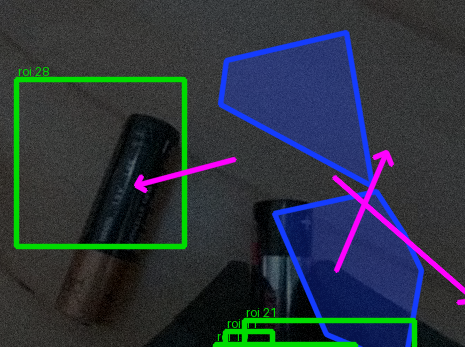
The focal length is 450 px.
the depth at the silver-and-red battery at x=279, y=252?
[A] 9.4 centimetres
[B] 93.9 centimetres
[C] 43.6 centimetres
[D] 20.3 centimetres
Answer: [A] 9.4 centimetres
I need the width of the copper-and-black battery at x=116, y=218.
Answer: 1.3 centimetres
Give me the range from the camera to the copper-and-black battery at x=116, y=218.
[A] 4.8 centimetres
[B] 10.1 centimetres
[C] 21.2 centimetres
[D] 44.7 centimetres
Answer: [B] 10.1 centimetres
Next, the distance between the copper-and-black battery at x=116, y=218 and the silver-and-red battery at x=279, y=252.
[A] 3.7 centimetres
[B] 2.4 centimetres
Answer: [A] 3.7 centimetres
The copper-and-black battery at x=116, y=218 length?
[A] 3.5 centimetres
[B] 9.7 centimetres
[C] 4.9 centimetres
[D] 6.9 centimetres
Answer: [C] 4.9 centimetres
